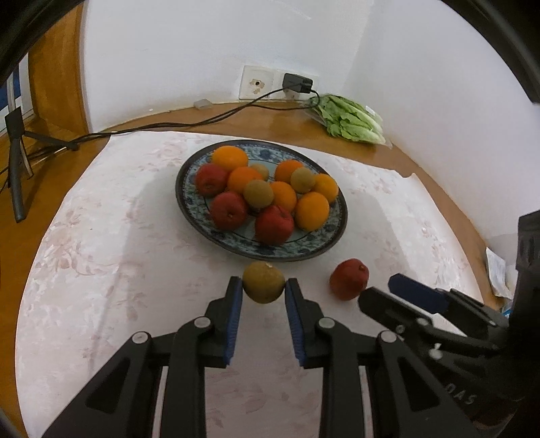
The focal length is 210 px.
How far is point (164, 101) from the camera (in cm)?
31.5
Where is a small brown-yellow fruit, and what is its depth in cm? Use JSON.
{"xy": [263, 280], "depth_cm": 11.7}
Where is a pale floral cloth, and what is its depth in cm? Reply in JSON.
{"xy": [120, 265], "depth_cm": 13.6}
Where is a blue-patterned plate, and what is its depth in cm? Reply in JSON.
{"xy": [302, 245], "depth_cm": 17.7}
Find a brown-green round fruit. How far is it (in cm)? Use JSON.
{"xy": [257, 192], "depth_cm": 15.9}
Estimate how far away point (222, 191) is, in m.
0.184
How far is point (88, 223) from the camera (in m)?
0.148
